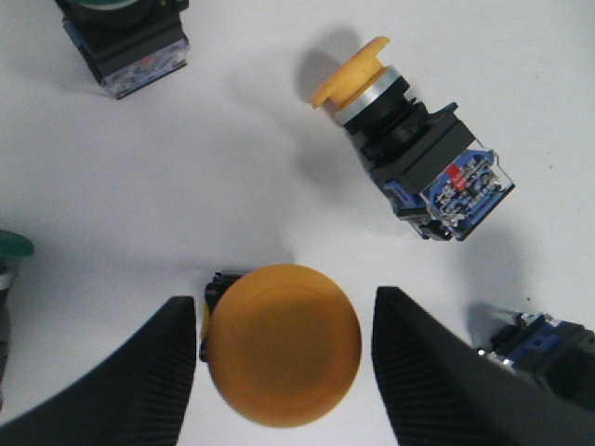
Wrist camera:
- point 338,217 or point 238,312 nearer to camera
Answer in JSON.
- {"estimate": "point 238,312"}
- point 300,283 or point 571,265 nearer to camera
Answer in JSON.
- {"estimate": "point 300,283"}
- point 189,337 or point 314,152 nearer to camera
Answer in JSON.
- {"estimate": "point 189,337"}
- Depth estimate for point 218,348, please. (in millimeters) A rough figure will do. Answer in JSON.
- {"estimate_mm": 109}
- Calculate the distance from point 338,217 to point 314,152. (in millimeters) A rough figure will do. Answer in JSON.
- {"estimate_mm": 30}
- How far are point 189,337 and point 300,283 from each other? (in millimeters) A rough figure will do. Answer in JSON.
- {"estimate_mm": 29}
